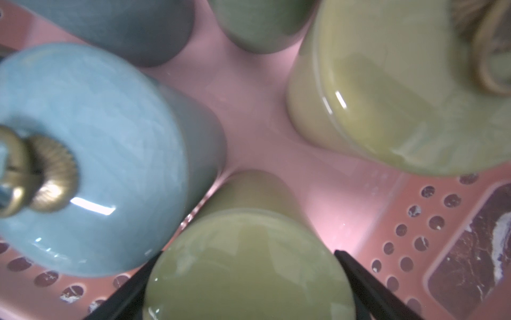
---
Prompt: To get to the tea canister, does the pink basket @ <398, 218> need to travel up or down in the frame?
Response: up

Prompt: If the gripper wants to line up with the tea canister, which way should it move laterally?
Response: left

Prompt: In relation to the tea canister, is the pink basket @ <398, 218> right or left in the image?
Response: right

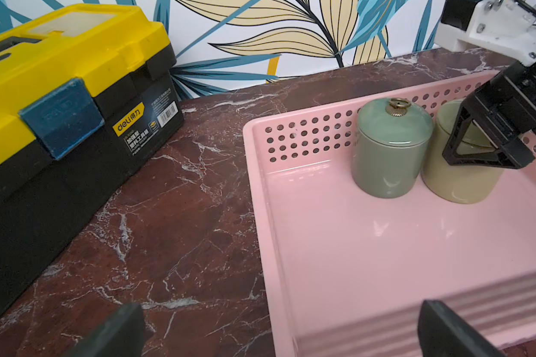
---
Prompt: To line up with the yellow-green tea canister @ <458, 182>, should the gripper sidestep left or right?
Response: right

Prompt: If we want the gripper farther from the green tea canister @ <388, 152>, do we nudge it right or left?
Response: left

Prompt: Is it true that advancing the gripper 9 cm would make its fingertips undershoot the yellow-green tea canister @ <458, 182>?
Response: yes

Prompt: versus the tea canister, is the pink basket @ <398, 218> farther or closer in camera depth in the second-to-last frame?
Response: farther

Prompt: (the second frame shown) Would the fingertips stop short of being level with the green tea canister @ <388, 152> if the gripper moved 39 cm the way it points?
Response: no

